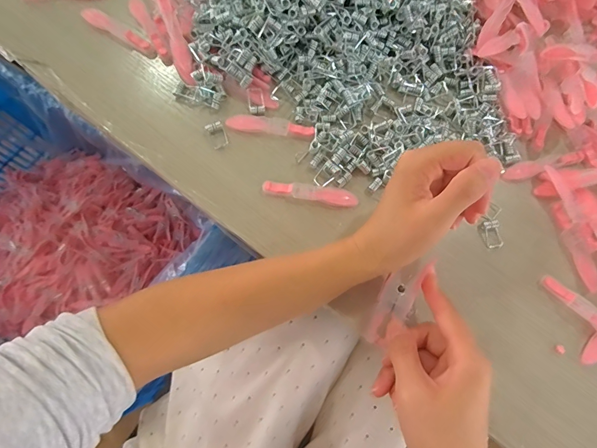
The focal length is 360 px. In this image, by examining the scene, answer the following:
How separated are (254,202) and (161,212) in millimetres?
620

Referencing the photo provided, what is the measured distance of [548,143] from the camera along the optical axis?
32.4 cm

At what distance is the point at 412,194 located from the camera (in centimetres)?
22.1

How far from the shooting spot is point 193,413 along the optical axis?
37.5 cm

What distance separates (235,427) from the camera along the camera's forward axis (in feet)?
1.088

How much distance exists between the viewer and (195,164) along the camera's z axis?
323 mm

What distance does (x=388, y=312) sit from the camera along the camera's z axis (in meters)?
0.261

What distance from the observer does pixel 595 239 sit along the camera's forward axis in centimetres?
27.8

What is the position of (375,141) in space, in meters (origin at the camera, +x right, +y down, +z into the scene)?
(0.068, -0.072, 0.313)

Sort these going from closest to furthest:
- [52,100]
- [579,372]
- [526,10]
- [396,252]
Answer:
[396,252], [579,372], [526,10], [52,100]

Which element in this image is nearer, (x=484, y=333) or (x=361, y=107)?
(x=484, y=333)

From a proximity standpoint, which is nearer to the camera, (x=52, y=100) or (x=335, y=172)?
(x=335, y=172)

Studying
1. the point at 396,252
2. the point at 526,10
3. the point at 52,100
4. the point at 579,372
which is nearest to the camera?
the point at 396,252

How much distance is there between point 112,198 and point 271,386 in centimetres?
70.3

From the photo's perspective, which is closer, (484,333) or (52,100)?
(484,333)

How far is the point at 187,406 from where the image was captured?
1.252 feet

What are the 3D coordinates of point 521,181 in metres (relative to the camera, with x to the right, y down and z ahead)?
(0.199, -0.038, 0.308)

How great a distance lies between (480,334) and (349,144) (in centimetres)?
18.9

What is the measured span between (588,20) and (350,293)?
0.364 meters

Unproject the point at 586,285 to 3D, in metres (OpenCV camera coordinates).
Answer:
(0.237, 0.050, 0.279)

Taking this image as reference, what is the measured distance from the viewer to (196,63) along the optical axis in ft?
1.125

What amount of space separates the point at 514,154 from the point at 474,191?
0.504 feet

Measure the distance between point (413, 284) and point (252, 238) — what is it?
0.134m
